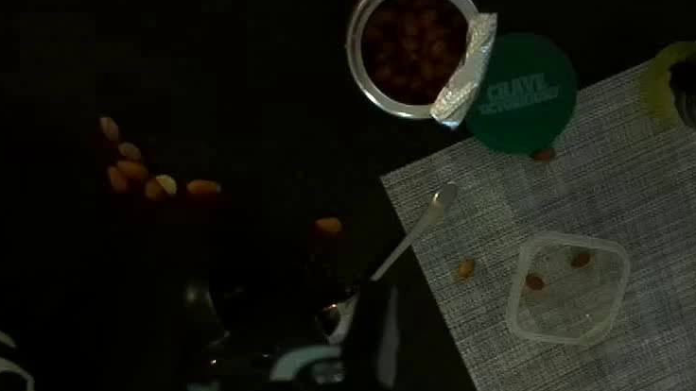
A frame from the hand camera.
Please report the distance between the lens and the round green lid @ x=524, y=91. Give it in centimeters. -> Depth: 48.1 centimeters.
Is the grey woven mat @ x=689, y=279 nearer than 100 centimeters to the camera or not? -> yes
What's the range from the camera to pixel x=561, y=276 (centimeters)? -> It's roughly 53.8 centimeters from the lens.
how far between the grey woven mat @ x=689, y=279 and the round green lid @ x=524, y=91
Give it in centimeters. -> 22.3 centimeters or so.
